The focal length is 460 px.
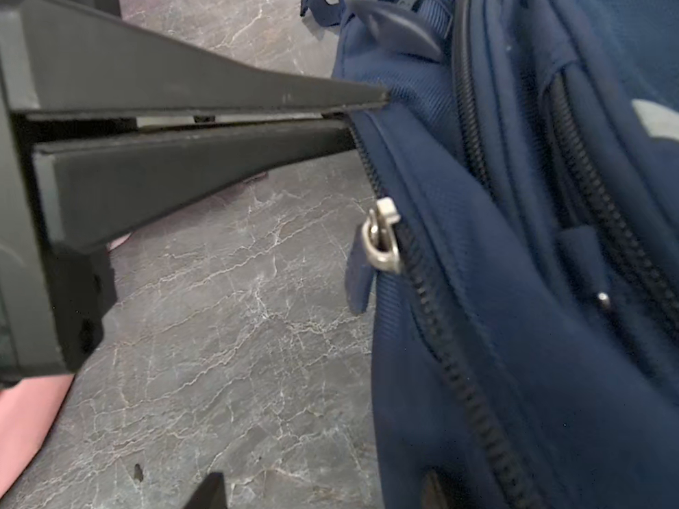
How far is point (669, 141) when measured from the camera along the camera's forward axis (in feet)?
0.358

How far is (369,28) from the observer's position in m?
0.151

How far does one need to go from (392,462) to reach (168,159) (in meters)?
0.078

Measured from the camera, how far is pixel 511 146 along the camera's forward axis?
11.4 cm

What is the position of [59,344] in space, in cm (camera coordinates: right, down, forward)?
(-5.6, 1.7, 9.0)

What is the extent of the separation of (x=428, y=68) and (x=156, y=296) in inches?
8.48

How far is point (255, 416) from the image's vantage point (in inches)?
9.10

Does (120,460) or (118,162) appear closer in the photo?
(118,162)

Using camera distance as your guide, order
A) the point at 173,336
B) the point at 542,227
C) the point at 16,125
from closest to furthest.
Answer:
the point at 16,125, the point at 542,227, the point at 173,336

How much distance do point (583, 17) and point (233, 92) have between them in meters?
0.096

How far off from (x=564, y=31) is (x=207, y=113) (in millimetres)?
97

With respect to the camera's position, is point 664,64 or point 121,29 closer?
point 121,29

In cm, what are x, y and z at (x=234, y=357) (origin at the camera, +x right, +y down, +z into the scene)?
(-5.8, 5.2, 24.9)

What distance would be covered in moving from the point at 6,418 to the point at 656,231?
0.286 meters

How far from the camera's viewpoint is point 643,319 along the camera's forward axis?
0.096 meters

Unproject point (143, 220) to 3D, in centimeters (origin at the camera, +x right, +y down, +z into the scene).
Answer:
(-4.1, -0.7, 9.4)

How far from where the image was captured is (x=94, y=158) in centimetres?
8.6

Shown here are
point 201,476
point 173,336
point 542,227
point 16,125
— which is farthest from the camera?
point 173,336

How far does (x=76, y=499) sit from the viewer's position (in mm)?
236

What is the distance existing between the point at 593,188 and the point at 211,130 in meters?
0.085

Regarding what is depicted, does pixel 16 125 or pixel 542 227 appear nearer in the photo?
pixel 16 125

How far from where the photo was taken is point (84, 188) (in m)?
0.086

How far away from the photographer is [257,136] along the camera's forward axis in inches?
3.96
